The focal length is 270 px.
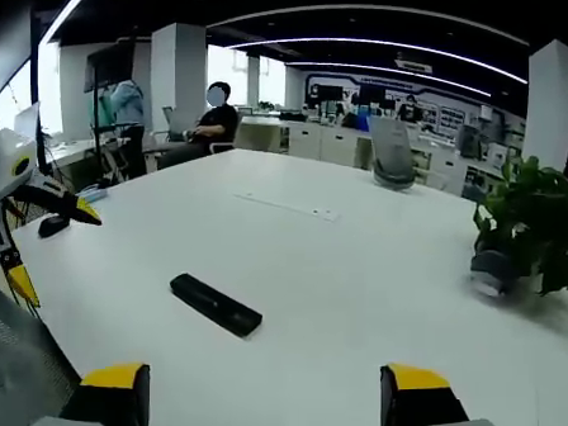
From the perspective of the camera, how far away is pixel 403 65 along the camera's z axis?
444.9 centimetres

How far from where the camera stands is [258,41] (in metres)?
4.548

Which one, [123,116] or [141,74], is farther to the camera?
[141,74]

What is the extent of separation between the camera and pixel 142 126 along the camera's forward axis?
7.343 ft

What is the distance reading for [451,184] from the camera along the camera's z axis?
220.3 cm

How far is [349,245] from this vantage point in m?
0.529

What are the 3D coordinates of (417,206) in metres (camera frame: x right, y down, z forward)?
(0.434, -0.033, 0.792)

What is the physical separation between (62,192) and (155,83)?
418.9 centimetres

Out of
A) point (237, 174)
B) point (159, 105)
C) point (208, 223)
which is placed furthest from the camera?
point (159, 105)

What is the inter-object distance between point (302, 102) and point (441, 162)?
170.51 inches

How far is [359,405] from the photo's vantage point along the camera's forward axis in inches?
8.60

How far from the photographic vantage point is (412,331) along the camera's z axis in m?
0.318

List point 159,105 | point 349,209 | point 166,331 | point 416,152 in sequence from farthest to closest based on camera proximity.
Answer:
point 159,105 > point 416,152 > point 349,209 > point 166,331

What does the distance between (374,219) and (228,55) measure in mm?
5625

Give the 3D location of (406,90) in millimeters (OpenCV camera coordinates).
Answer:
(2626, -2687, 4881)

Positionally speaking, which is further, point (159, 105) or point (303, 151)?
point (159, 105)

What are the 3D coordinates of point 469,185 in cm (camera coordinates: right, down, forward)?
(180.6, -32.4, 213.7)

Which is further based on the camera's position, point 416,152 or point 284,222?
point 416,152

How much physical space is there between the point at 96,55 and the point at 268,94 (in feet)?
15.441

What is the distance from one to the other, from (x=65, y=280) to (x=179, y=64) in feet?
13.174

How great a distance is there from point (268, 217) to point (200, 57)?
415.1cm

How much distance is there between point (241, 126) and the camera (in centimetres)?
351.9

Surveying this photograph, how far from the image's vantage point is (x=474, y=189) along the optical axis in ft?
6.969
